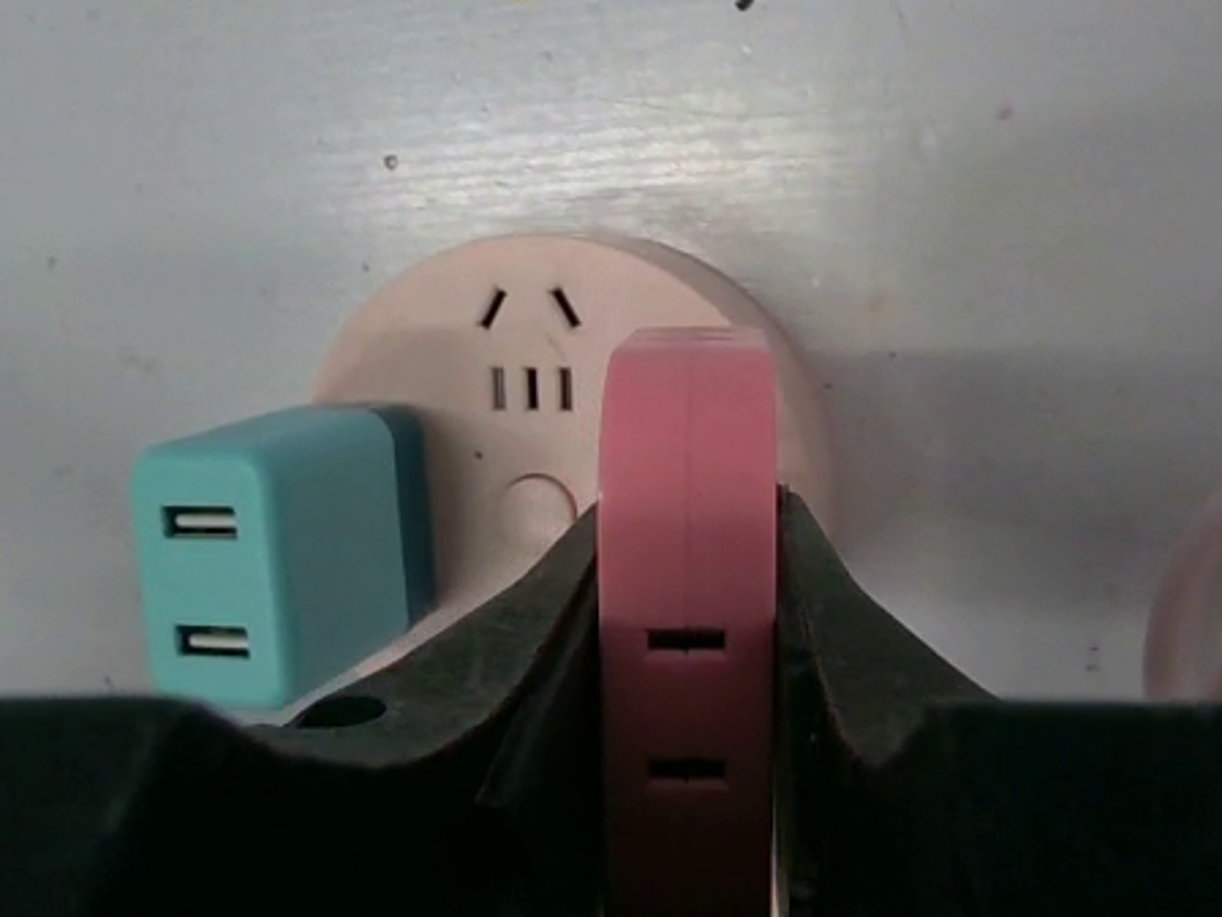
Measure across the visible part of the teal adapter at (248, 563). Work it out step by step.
Actual span ≈ 4.8 cm
Edges: (139, 575), (431, 544)
Span in pixels = √((431 − 139)² + (575 − 544)²) = 294 px
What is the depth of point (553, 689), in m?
0.089
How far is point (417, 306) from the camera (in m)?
0.192
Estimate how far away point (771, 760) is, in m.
0.099
